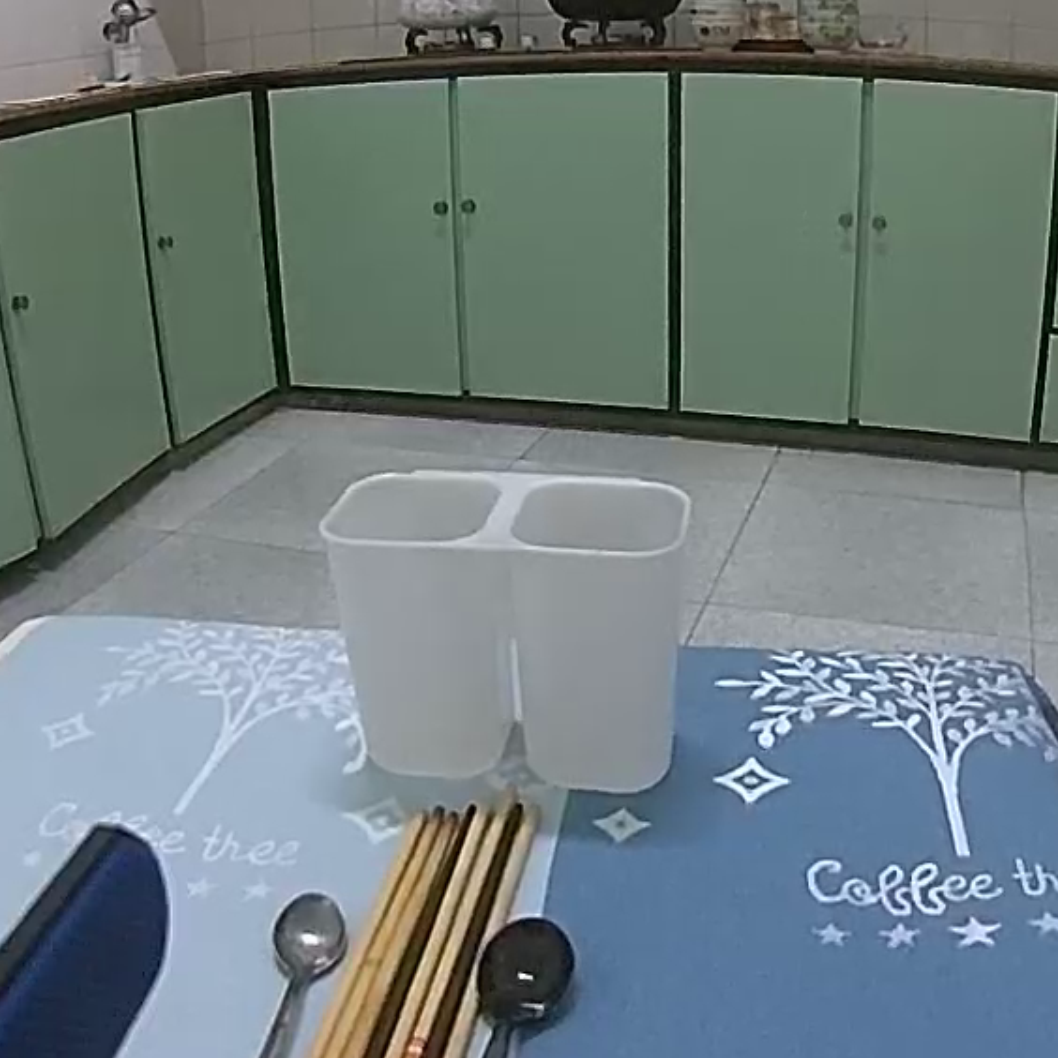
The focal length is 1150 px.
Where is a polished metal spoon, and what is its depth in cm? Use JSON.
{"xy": [310, 937], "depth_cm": 40.5}
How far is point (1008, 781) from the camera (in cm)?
50.0
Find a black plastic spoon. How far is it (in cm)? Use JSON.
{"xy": [528, 963], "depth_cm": 38.7}
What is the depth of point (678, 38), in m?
2.339
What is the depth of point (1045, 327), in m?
2.084
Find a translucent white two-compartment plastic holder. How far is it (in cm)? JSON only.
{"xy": [486, 599], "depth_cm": 46.8}
